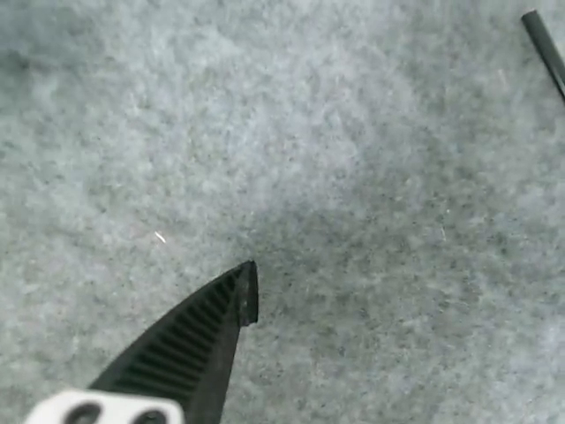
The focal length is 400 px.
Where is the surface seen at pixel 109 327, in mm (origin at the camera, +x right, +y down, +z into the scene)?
(-57, 36, 125)

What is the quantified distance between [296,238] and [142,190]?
0.050 m

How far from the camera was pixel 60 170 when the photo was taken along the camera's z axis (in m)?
0.117

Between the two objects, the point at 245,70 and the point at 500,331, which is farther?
the point at 500,331

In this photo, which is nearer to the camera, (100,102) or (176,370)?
(176,370)

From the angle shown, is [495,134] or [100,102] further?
[495,134]

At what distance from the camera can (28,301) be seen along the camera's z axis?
12.0cm

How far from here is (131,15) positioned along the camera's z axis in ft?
0.375

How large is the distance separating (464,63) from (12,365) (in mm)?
173

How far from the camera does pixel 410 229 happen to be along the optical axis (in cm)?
13.7

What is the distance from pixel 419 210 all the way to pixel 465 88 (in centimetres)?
4.3

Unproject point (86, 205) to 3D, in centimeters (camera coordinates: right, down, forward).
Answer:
(-6.1, -0.2, 11.9)

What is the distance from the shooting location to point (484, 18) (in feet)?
0.430

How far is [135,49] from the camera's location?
0.379ft

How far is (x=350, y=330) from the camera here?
138 millimetres

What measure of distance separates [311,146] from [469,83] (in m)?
0.057

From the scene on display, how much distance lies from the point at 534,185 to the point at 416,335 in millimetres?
68

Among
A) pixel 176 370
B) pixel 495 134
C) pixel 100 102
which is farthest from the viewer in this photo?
pixel 495 134

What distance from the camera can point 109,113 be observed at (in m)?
0.117

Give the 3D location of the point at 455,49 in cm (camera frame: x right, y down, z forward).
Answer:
(5.4, -5.3, 13.1)

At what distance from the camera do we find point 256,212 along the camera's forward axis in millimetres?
128

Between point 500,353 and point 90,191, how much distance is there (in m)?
0.153

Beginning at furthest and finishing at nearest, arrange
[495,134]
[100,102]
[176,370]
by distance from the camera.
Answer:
[495,134] → [100,102] → [176,370]
